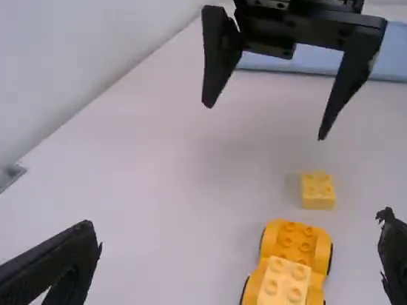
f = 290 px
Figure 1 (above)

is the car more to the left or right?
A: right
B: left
A
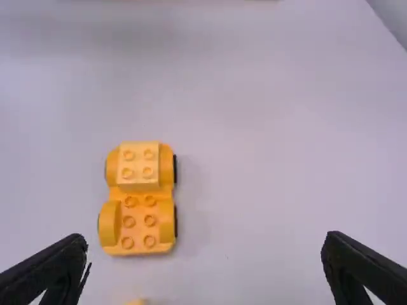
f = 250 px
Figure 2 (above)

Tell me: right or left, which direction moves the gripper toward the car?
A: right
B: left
B
